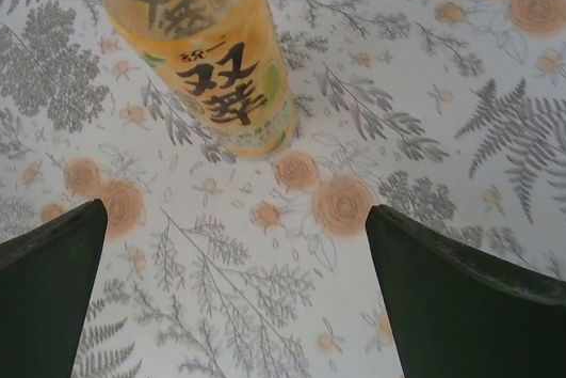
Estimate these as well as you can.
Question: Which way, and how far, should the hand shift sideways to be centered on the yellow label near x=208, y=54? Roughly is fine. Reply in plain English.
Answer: The off-center distance of the yellow label near x=208, y=54 from the gripper centerline is 1 cm to the left.

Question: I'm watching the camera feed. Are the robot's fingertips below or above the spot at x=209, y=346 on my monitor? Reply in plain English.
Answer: In the image, the robot's fingertips are above the spot at x=209, y=346.

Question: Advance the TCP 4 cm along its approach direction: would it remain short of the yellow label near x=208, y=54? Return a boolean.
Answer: True

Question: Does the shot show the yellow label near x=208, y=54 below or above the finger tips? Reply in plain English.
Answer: The yellow label near x=208, y=54 appears above the finger tips in the shot.

